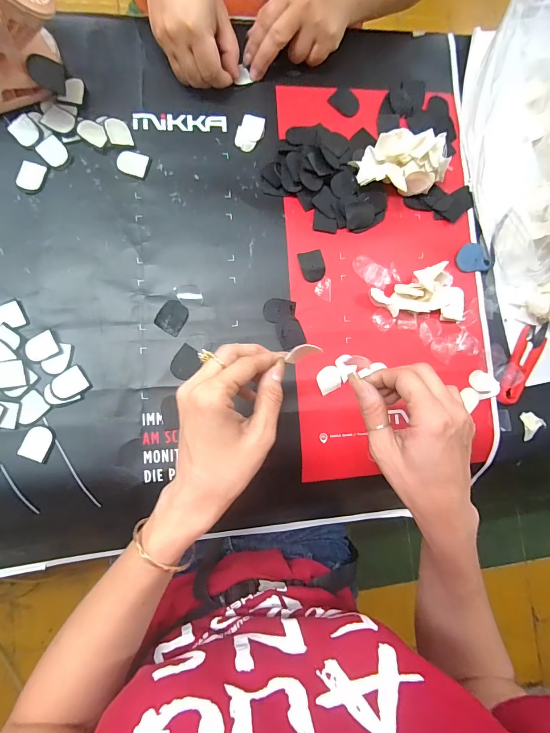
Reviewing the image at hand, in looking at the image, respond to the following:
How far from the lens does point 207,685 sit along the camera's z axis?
20.6 centimetres

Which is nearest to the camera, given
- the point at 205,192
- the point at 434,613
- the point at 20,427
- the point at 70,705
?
the point at 70,705

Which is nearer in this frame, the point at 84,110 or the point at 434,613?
the point at 434,613

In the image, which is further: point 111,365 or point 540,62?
point 540,62

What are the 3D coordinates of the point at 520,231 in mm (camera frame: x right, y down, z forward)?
(272, -150, 386)

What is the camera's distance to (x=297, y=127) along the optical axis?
395 mm

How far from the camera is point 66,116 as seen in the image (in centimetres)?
35.4

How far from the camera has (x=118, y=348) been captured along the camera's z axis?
0.349 m

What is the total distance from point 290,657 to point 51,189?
45.8cm

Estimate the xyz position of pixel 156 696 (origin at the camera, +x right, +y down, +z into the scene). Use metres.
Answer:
(-0.068, 0.190, 0.200)

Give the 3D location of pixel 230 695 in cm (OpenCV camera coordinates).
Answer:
(-2.6, 19.0, 20.1)

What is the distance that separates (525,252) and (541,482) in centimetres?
106.0

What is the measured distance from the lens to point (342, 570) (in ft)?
1.402

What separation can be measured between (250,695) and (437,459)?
0.183m

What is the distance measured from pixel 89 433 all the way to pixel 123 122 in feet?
1.068

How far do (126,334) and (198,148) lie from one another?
217 mm

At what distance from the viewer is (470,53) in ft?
1.387

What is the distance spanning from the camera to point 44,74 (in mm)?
342

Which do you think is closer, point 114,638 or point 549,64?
point 114,638

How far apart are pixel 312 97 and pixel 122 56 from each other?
8.18 inches

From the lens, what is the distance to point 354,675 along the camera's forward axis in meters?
0.208

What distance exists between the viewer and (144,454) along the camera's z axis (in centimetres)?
34.5

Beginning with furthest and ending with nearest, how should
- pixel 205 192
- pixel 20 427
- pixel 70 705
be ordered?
pixel 205 192 > pixel 20 427 > pixel 70 705
